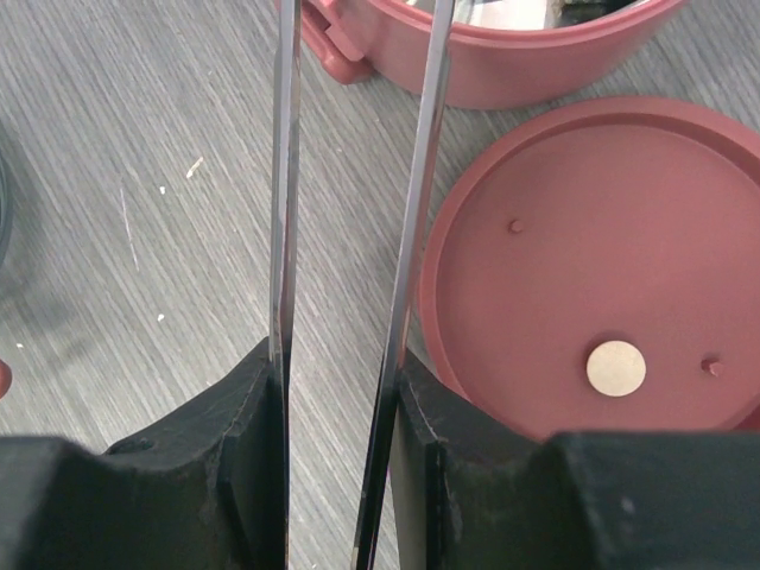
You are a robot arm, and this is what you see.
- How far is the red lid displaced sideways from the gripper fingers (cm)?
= right: 11.3
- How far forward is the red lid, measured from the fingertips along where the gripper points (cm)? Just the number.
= 5.0
